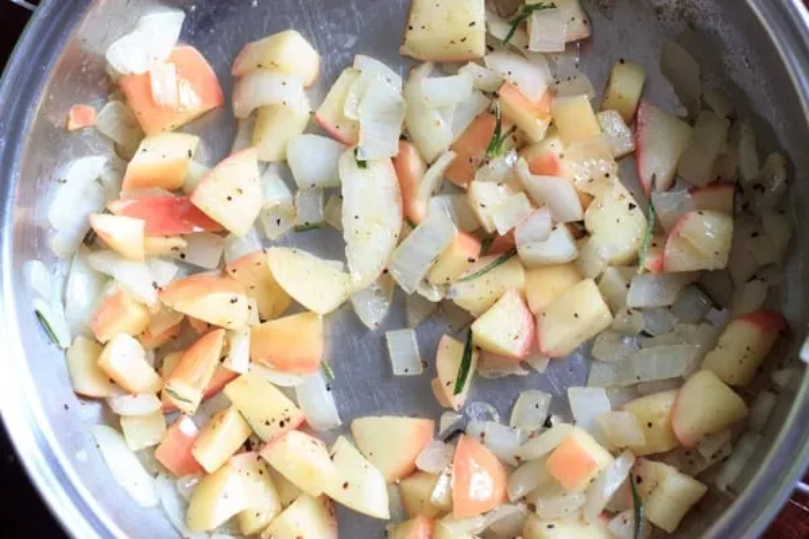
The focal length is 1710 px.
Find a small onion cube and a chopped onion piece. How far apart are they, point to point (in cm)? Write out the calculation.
Small onion cube: at (403, 352), depth ≈ 53.3 cm
Chopped onion piece: at (421, 251), depth ≈ 52.4 cm
Difference in the image plane ≈ 3.2 cm
Depth difference = 53.3 − 52.4 = 0.9 cm
Straight-line distance = √(difference in the image plane² + depth difference²) = √(3.2² + 0.9²) = 3.3 cm
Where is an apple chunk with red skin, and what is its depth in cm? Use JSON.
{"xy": [658, 146], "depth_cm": 52.5}
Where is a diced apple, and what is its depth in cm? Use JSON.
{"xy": [165, 214], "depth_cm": 52.9}
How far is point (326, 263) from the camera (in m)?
0.53
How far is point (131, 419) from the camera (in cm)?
52.6
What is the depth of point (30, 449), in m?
0.51
